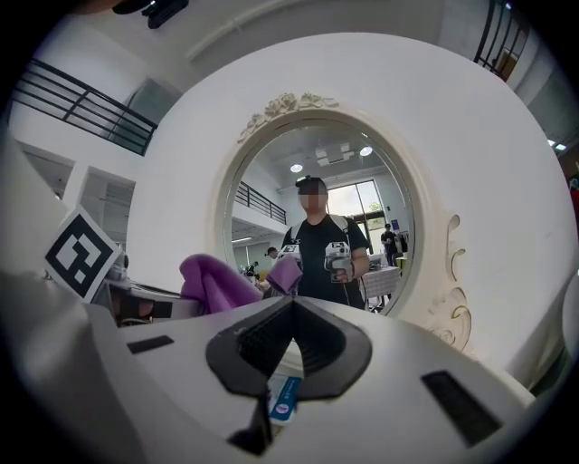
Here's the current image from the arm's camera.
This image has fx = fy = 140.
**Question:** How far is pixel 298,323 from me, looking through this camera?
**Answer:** 9.3 centimeters or so.

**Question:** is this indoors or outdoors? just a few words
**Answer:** indoors, in a bright room

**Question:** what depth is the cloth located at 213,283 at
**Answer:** 15.8 centimeters.

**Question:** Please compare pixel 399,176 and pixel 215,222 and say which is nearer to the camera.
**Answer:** Pixel 399,176 is in front.

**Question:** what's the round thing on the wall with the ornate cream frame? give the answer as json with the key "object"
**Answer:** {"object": "mirror"}

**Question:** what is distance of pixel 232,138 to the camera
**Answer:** Roughly 36.7 centimeters from the viewpoint.

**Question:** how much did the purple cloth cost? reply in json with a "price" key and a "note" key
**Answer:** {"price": null, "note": "can't tell the price from a photo"}

